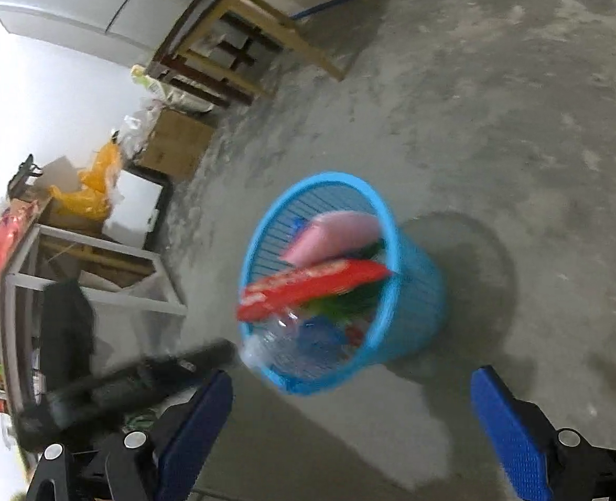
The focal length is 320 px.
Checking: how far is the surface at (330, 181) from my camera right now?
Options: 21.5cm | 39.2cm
39.2cm
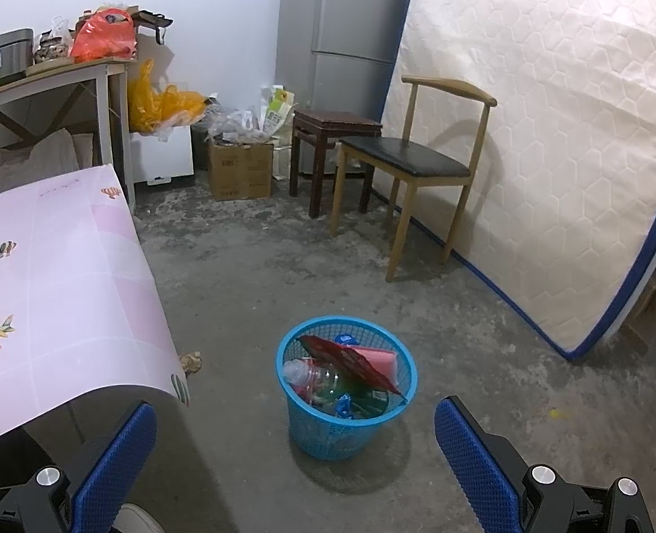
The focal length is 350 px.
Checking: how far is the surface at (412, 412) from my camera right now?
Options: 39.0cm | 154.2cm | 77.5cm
77.5cm
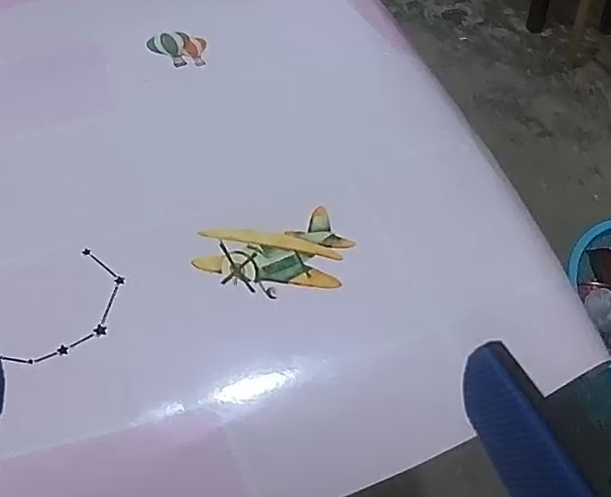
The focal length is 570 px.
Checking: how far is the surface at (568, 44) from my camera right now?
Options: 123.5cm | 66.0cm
123.5cm
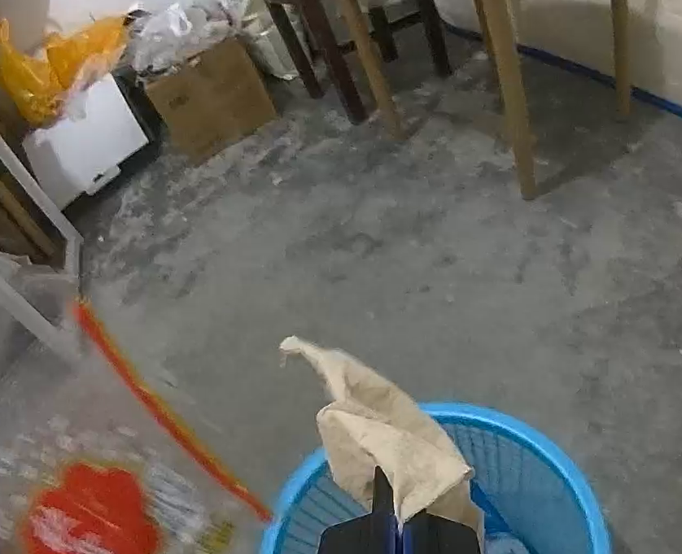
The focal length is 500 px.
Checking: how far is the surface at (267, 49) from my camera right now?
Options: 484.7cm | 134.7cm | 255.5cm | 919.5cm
134.7cm
